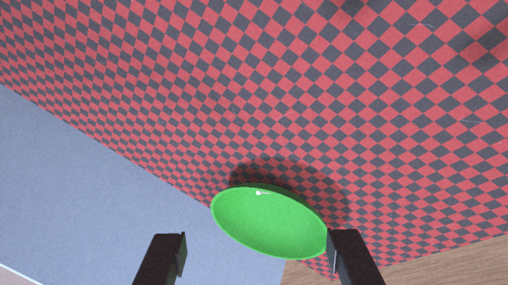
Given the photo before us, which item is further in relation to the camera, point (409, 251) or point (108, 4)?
point (409, 251)

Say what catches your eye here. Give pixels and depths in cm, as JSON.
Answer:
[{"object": "bowl", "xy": [270, 221], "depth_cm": 32.7}]

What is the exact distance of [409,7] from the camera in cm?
15.3

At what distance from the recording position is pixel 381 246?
0.302 metres

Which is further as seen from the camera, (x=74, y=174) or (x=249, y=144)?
(x=74, y=174)

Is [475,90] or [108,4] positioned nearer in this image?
[475,90]

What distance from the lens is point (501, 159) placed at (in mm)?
194

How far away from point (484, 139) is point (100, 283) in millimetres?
447

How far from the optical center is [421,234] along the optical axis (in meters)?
0.270

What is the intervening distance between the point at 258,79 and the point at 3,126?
0.436 metres

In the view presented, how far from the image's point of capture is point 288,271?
7.893 ft

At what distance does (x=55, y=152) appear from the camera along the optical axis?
456 millimetres

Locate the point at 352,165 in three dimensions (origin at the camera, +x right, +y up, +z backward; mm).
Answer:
(78, -19, -239)

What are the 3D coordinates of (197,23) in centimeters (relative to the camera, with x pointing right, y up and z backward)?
(-3.7, 7.7, -19.7)

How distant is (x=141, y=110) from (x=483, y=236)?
1.015 feet

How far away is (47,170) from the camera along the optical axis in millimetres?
439

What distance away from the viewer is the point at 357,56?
178 mm

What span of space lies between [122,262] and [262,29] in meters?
0.387
